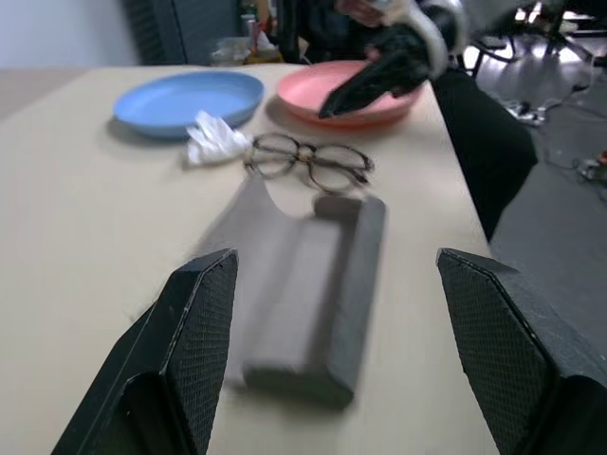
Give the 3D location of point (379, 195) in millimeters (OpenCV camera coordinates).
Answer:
(70, -30, 335)

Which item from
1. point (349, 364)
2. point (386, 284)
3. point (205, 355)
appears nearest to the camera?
point (205, 355)

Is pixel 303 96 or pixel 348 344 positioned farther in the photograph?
pixel 303 96

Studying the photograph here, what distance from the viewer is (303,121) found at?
0.464m

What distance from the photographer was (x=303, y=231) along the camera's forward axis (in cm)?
29.9

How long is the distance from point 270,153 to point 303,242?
15.4cm

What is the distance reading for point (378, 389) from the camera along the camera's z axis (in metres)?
0.195

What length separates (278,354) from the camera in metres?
0.214

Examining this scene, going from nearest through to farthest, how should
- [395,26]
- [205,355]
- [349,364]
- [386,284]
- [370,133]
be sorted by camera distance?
[205,355] → [349,364] → [386,284] → [395,26] → [370,133]

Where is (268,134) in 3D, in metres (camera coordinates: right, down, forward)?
(-0.039, -0.113, 0.444)

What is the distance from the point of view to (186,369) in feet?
0.214

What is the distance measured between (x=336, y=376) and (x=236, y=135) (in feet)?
0.950

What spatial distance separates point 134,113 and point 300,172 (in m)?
0.269

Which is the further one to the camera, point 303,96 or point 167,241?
point 303,96

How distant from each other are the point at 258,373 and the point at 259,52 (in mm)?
1324

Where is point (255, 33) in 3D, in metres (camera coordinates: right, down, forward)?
(-0.167, -0.715, 1.357)

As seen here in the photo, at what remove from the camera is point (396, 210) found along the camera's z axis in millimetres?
316

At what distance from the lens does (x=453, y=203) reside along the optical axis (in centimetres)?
32.3

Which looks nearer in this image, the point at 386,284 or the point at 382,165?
the point at 386,284

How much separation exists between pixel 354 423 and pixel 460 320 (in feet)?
0.384

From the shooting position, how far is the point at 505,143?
83.1cm

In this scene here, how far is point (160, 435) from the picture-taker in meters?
0.062

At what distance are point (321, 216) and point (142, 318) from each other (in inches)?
9.63
